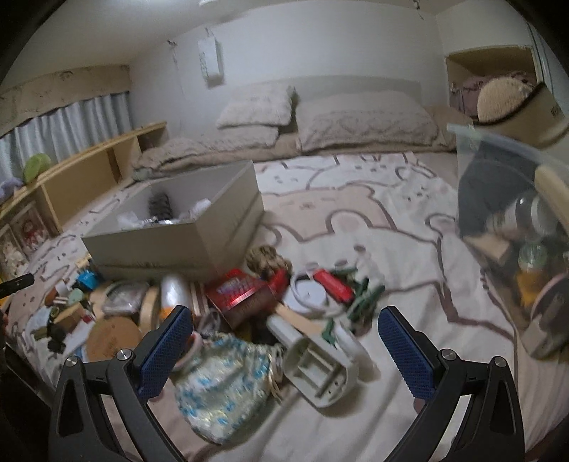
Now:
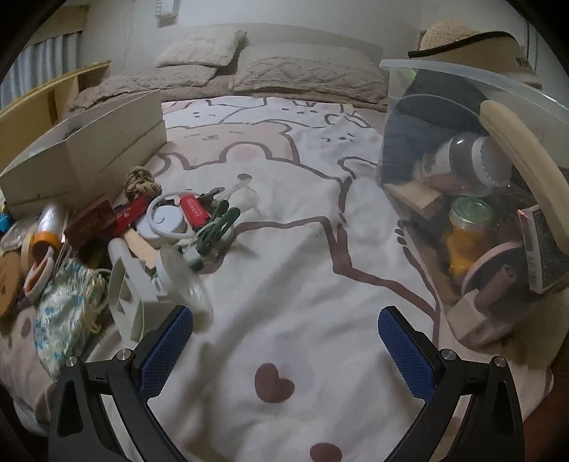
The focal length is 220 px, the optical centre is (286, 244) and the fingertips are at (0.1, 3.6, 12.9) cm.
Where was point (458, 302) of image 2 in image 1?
[529, 326]
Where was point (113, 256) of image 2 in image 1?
[282, 332]
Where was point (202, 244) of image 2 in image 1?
[354, 315]
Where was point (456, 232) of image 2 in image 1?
[524, 273]
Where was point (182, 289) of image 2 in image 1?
[362, 353]
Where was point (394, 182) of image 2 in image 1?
[472, 234]
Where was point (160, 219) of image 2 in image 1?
[306, 294]
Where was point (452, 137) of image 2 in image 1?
[515, 197]
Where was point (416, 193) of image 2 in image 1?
[491, 244]
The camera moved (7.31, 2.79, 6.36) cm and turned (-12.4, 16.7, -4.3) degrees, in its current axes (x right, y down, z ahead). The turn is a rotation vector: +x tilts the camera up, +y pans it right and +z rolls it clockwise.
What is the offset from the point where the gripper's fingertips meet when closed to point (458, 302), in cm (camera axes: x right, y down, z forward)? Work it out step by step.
In image 1: (529, 326)
Lens distortion: too large to triangulate
Depth ≈ 14.9 cm
Right of the camera ≈ 15.7 cm
Down from the camera ≈ 5.3 cm
From the fingertips = (right, down, depth) - fingertips = (15.7, 5.3, 14.9) - (0.1, 3.6, 12.9) = (15.6, 1.7, 2.0) cm
Is that point where the fingertips would close? no
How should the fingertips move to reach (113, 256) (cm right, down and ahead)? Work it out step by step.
In image 1: (282, 332)
Lens distortion: too large to triangulate
Depth ≈ 14.0 cm
Right of the camera ≈ -14.3 cm
Down from the camera ≈ 1.0 cm
From the fingertips = (right, down, depth) - fingertips = (-14.3, 1.0, 14.0) - (0.1, 3.6, 12.9) = (-14.4, -2.6, 1.1) cm
Is that point where the fingertips would close? no
